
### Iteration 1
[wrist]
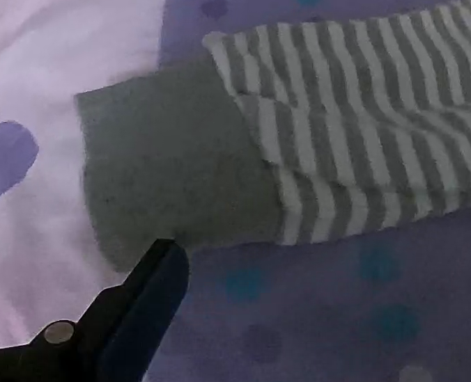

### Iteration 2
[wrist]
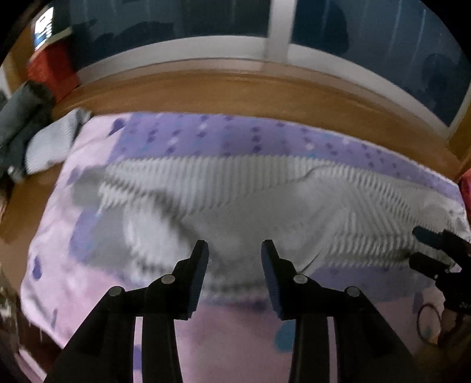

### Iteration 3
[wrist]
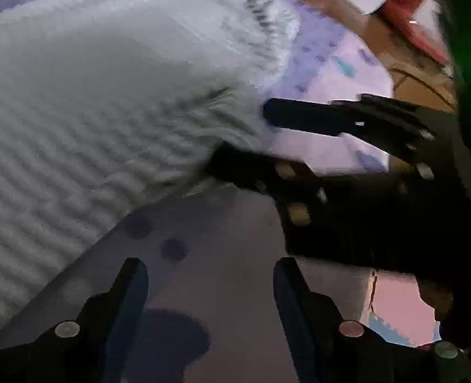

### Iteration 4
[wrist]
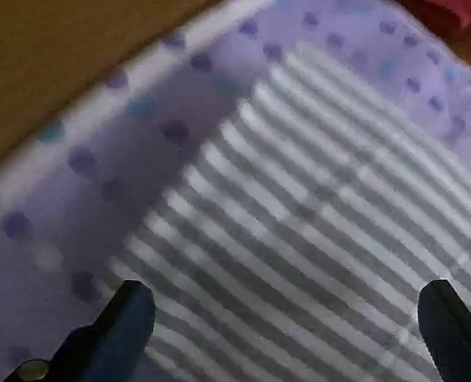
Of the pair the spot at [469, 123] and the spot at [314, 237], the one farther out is the spot at [469, 123].
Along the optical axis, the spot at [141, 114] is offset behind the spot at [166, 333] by 2.3 inches.
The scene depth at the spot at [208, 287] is 6.1 inches.
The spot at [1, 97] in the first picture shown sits 7.5 inches from the camera.
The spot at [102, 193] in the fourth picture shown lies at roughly 7.1 inches from the camera.
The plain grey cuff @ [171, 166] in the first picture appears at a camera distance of 5.6 inches.
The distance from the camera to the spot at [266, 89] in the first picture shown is 5.9 inches.
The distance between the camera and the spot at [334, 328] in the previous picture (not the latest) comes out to 3.2 inches.
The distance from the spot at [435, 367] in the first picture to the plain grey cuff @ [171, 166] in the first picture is 4.1 inches.
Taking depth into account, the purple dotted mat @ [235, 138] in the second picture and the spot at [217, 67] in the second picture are 5.3 inches apart.
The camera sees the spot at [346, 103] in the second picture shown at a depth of 9.3 inches.
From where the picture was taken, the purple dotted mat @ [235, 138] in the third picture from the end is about 9.9 inches away.
